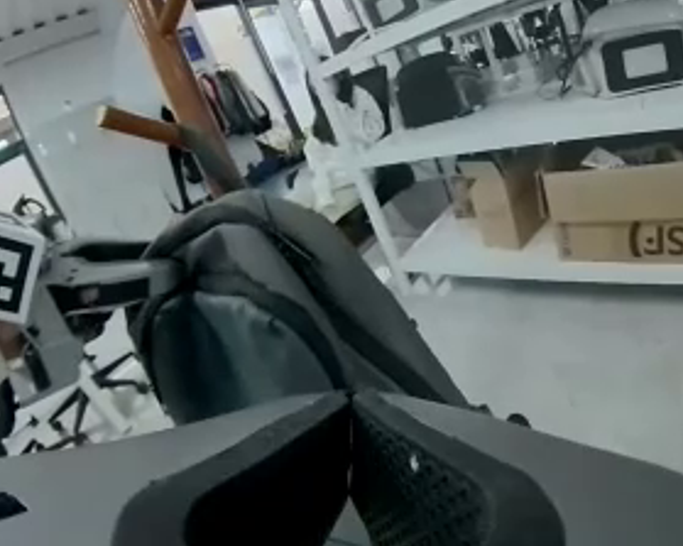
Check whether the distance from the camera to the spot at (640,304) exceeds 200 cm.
No.
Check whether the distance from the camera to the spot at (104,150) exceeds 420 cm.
No.
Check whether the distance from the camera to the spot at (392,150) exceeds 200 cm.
No.
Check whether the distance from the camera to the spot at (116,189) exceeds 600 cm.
No.
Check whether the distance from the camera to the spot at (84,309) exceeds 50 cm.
No.
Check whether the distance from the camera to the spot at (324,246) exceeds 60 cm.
No.
